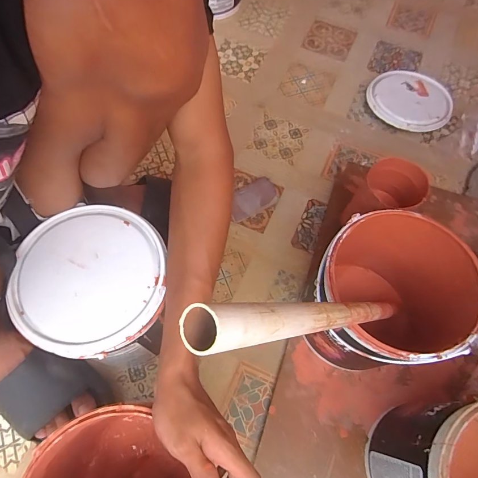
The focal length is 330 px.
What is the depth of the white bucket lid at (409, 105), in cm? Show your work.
Edges: (366, 89), (452, 113)
Actual span ~ 18.9 cm
Apparent span = sqrt((452 - 366)**2 + (113 - 89)**2) = 89 px
Distance = focal length * actual span / apparent span = 330 * 18.9 / 89 = 70.1 cm
